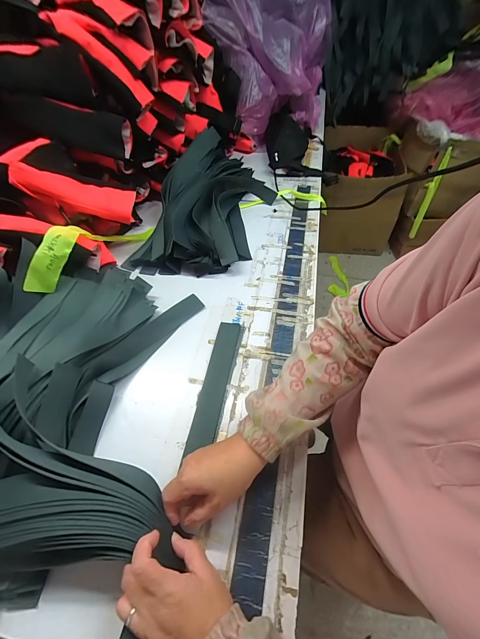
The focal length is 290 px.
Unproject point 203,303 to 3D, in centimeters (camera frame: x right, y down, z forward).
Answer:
(-7.4, -3.3, 57.9)

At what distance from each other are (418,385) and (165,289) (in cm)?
49.8

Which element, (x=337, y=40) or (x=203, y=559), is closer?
(x=203, y=559)

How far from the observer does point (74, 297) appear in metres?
0.55

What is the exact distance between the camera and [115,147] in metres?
0.61

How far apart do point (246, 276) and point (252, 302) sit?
3.15 inches

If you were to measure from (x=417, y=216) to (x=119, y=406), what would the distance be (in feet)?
5.27

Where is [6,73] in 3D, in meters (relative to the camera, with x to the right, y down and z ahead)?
(-0.443, -0.466, 0.544)

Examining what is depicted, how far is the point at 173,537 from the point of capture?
33.2 cm

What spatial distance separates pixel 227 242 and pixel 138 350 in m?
0.29

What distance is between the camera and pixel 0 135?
598mm

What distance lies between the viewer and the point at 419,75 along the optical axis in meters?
1.39

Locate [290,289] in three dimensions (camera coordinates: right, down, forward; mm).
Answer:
(106, -63, 604)

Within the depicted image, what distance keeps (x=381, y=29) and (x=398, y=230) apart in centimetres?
89.8

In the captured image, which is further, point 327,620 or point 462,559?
point 327,620

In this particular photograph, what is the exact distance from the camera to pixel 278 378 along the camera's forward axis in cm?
37.6

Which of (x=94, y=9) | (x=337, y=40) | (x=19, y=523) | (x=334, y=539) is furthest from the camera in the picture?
(x=337, y=40)

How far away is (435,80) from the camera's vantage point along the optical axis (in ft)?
4.56

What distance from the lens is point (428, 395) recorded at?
237mm

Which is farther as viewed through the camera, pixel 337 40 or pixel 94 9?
pixel 337 40

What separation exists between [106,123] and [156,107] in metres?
0.14

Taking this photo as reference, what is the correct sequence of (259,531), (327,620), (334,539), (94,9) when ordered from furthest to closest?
(327,620) > (94,9) > (334,539) > (259,531)

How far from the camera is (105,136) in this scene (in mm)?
605
